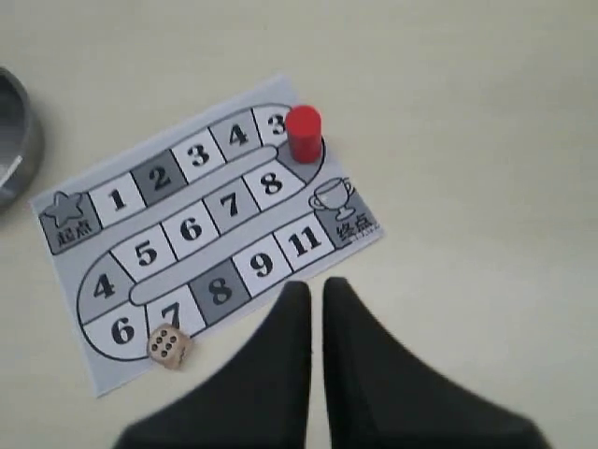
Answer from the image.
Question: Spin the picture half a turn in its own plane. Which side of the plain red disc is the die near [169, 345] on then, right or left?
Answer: right

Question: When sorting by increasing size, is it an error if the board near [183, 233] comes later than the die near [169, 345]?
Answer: no

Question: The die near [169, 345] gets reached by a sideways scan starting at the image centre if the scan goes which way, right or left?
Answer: left

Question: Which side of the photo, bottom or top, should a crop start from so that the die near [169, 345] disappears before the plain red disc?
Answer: bottom

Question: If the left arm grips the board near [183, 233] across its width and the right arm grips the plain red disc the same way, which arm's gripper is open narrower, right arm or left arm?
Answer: right arm

